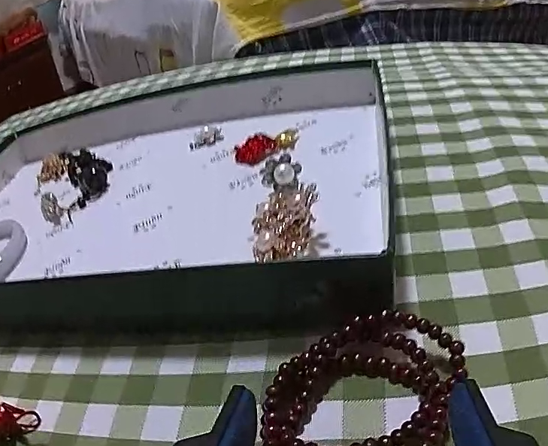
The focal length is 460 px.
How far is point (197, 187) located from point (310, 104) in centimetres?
11.1

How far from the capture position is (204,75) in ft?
1.756

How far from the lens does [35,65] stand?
6.273 ft

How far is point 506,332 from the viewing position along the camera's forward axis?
15.0 centimetres

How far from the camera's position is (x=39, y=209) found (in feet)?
1.019

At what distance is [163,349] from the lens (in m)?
0.181

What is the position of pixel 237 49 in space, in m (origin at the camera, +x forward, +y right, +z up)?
(0.558, -0.052, 0.220)

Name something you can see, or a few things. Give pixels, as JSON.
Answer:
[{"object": "dark bead bracelet", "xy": [364, 409]}]

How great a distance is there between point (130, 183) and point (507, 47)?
1.420 ft

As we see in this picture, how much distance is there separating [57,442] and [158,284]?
77 mm

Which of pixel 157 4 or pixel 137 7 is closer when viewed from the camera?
pixel 157 4

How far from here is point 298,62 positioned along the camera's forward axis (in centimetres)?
49.9

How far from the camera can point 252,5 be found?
57.4 cm

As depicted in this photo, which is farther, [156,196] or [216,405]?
[156,196]

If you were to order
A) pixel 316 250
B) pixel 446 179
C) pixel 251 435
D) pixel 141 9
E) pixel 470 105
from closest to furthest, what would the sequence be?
pixel 251 435 < pixel 316 250 < pixel 446 179 < pixel 470 105 < pixel 141 9

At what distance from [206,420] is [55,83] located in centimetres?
226.7

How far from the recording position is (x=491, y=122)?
10.99 inches

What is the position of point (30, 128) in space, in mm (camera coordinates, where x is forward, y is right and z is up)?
(381, -228, 92)
